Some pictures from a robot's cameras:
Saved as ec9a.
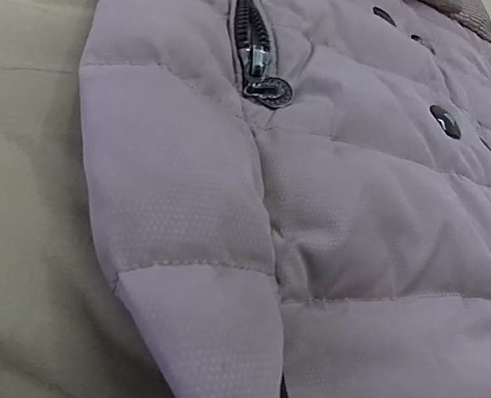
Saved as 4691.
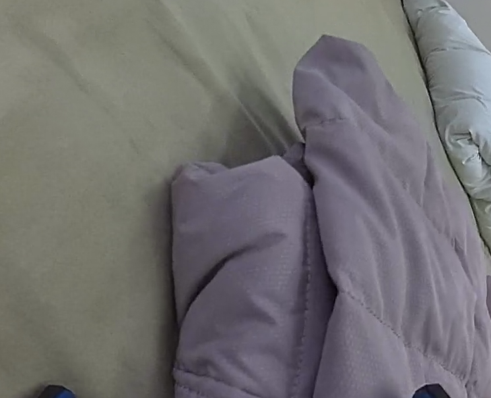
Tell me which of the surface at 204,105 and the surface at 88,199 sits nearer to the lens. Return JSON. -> {"answer": "surface at 88,199"}
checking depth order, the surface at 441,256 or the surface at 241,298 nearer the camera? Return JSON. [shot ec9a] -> {"answer": "surface at 241,298"}
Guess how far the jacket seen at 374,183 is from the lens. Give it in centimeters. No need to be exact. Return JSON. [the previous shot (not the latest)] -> {"answer_cm": 17}
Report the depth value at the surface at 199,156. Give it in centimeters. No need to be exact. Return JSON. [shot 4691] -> {"answer_cm": 17}
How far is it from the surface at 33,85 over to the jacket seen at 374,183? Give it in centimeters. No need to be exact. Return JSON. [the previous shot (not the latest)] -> {"answer_cm": 15}
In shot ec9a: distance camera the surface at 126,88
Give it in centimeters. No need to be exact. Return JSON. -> {"answer_cm": 13}
